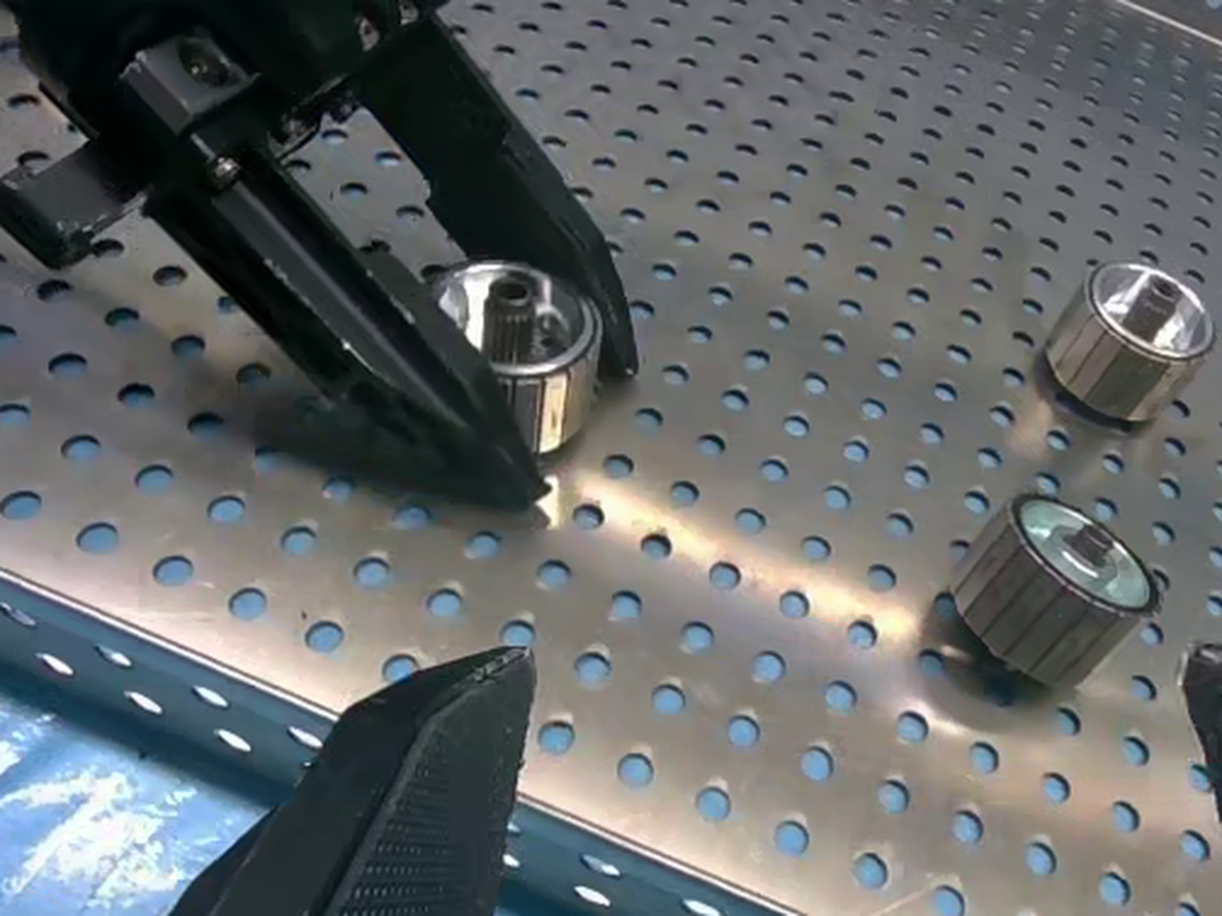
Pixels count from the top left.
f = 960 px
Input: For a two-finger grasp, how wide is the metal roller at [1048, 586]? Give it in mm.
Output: 37 mm
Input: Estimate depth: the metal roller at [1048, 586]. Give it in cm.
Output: 19.4 cm
